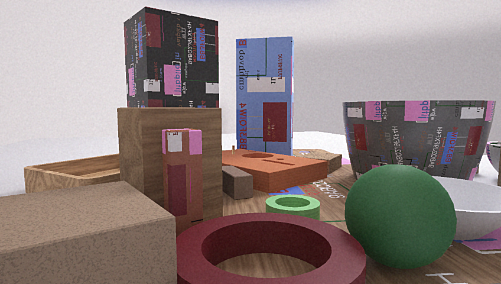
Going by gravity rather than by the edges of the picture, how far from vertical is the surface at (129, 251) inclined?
0 deg
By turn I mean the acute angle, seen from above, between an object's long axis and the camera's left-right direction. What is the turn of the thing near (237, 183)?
67 deg
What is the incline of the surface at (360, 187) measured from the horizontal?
52 deg
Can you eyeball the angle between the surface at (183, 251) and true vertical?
90 deg
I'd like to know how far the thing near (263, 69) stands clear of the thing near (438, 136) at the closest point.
11.6 centimetres
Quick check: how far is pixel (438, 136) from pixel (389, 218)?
23.1 centimetres
